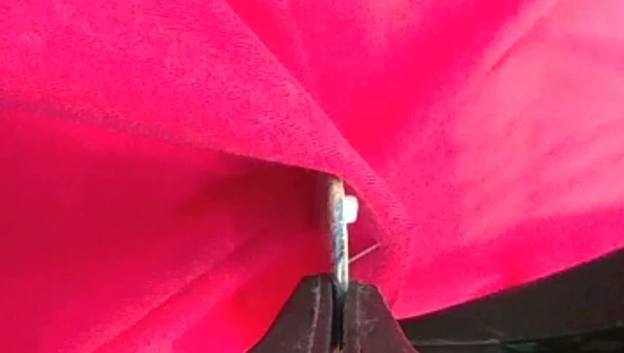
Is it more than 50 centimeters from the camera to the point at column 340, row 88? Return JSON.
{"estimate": false}
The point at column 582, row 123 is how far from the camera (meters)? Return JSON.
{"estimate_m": 0.329}
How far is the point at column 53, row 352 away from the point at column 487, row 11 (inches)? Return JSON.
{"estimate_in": 7.4}
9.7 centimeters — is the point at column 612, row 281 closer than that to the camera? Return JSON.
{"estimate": false}
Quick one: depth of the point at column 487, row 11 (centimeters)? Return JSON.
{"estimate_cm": 27.5}
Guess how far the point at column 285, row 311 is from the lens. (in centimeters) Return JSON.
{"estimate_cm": 12.1}
